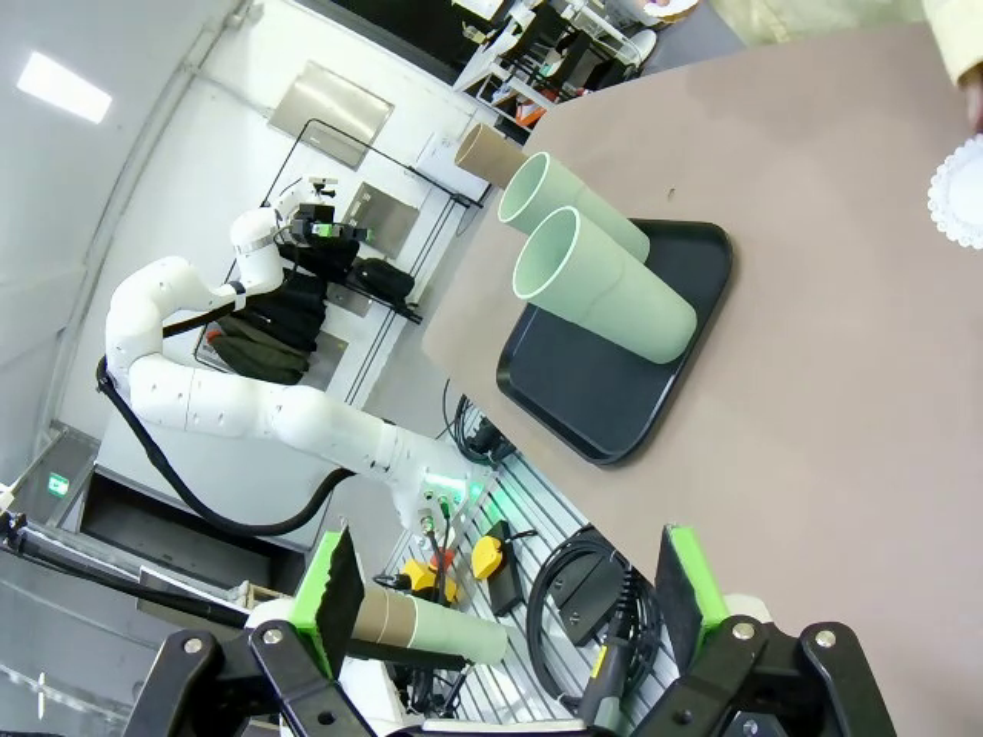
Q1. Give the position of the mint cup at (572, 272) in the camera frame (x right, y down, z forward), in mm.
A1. [56, -85, 418]

